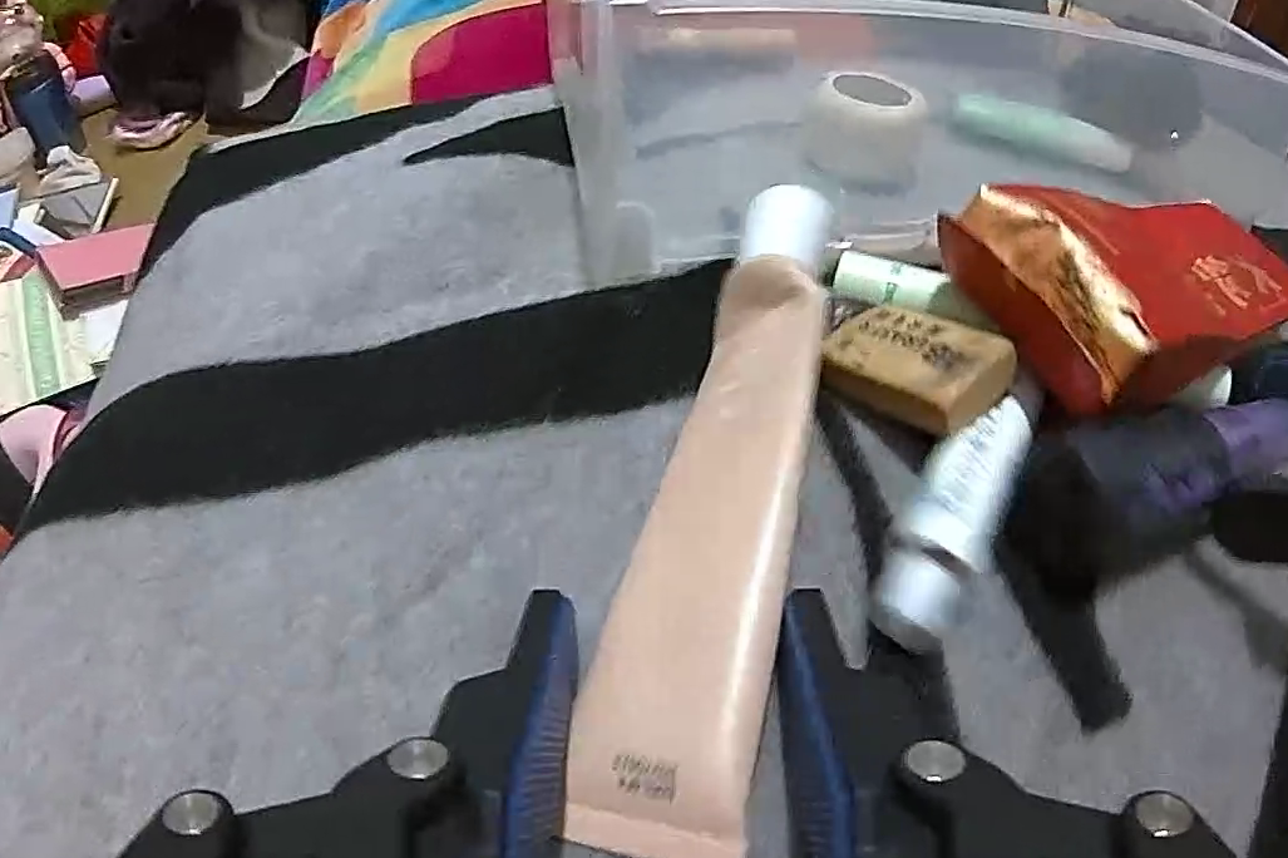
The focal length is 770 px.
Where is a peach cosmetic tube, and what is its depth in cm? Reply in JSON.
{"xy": [710, 576], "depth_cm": 12.1}
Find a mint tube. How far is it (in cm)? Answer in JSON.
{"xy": [1036, 133], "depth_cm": 18.7}
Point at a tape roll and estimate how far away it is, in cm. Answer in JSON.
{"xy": [867, 108], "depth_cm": 17.3}
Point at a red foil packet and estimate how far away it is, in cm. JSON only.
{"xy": [1116, 289], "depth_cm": 13.7}
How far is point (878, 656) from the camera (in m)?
0.126
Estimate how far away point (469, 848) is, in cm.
6.8
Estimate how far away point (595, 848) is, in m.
0.100
